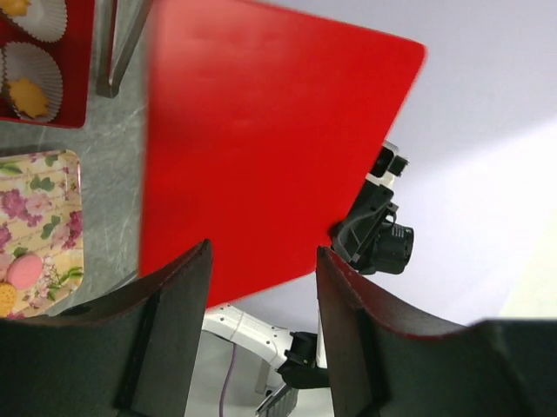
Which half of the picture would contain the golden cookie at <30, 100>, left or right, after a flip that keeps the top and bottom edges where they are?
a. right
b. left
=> a
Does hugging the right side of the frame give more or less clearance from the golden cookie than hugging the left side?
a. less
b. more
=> b
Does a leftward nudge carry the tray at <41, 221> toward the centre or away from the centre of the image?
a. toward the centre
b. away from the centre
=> b
